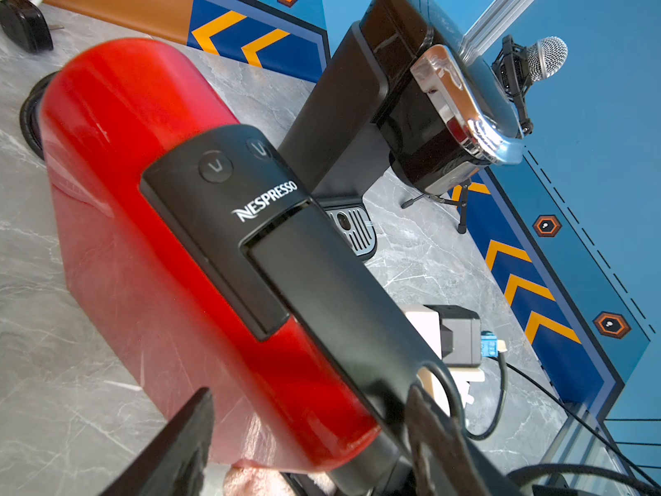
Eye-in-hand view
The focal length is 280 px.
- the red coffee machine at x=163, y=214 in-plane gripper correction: 5.2 cm to the left; 5.2 cm up
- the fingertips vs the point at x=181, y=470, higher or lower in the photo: higher
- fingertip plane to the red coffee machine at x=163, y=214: 3.0 cm
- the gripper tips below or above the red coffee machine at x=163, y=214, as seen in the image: below
